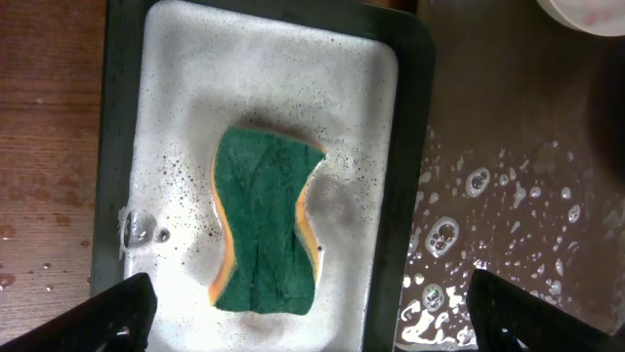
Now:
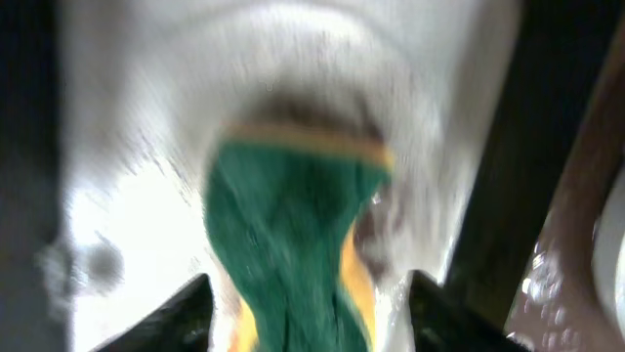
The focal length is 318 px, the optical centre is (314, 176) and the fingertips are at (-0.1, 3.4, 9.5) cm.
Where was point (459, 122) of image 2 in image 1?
[369, 135]
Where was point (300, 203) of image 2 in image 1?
[272, 166]
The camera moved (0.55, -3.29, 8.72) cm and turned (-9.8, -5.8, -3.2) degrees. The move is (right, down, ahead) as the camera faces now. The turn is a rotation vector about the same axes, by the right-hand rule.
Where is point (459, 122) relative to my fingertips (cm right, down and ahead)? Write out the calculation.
Same point in image 1: (369, 135)
Lens distortion: small
Without the rotation = (369, 135) rotated by (9.8, 5.8, 3.2) degrees = (410, 80)
Parallax in x = 410 − 459 = -49 px
Pixels from centre = 410 − 314 = 96 px
Depth = (focal length × move right − pixels from centre × move ahead) ÷ parallax = (318 × 0.55 − 96 × 8.72) ÷ (-49) = (174.9 − 837.12) ÷ (-49) = -662.22 ÷ (-49) = 13.5 cm
Right of the camera = (x − centre x) × depth ÷ focal length = (459 − 314) × 13.5 ÷ 318 = 6.2 cm
Down from the camera = (y − centre y) × depth ÷ focal length = (122 − 176) × 13.5 ÷ 318 = -2.3 cm
Offset = (right, down, depth) − fingertips = (6.2, -2.3, 13.5) − (-0.1, 3.4, 9.5) = (6.3, -5.7, 4.0) cm
Is that point where the fingertips would close? no
